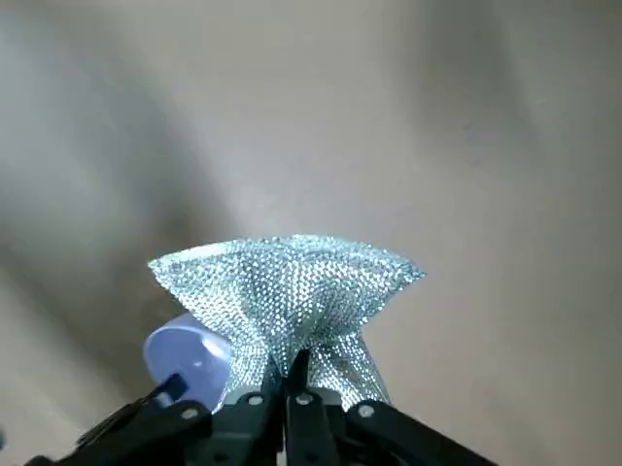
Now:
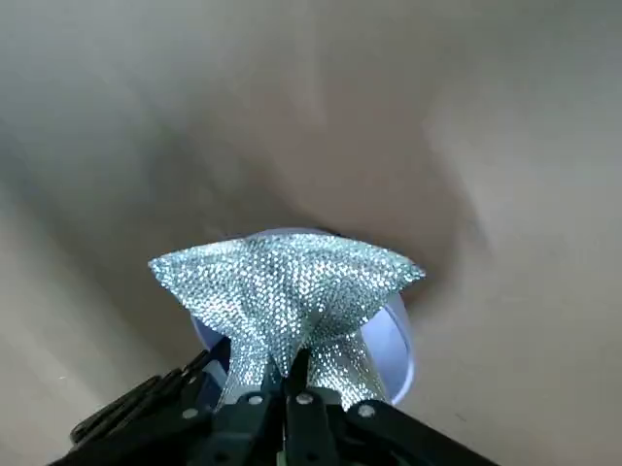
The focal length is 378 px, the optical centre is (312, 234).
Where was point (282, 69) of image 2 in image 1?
[176, 226]
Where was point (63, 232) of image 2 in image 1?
[46, 309]
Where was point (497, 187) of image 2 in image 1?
hidden
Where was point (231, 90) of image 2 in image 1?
[150, 234]
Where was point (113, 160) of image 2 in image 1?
[80, 267]
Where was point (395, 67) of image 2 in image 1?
[233, 228]
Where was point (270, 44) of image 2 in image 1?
[168, 214]
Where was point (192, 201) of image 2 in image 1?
[133, 291]
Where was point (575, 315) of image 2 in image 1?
hidden
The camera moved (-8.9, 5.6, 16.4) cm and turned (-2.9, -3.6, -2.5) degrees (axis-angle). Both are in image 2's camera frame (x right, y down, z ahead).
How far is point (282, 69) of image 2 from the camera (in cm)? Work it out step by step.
Same point in image 1: (176, 226)
Lens distortion: small
With the camera's turn undone = (176, 226) rotated by (2.9, 3.6, 2.5) degrees = (203, 202)
Shift in y = 202 - 69 = 133 px
Pixels from centre = 202 - 234 = -32 px
Depth = (focal length * move down - pixels from centre * move ahead) / shift = (378 * 5.6 - (-32) * 16.4) / 133 = (2116.8 - (-524.8)) / 133 = 2641.6 / 133 = 19.9 cm
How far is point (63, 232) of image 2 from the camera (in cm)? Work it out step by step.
Same point in image 1: (46, 309)
Lens distortion: small
With the camera's turn undone = (46, 309) rotated by (2.9, 3.6, 2.5) degrees = (79, 276)
Shift in y = 276 - 232 = 44 px
Pixels from centre = 276 - 234 = 42 px
Depth = (focal length * move down - pixels from centre * move ahead) / shift = (378 * 5.6 - 42 * 16.4) / 44 = (2116.8 - 688.8) / 44 = 1428 / 44 = 32.5 cm
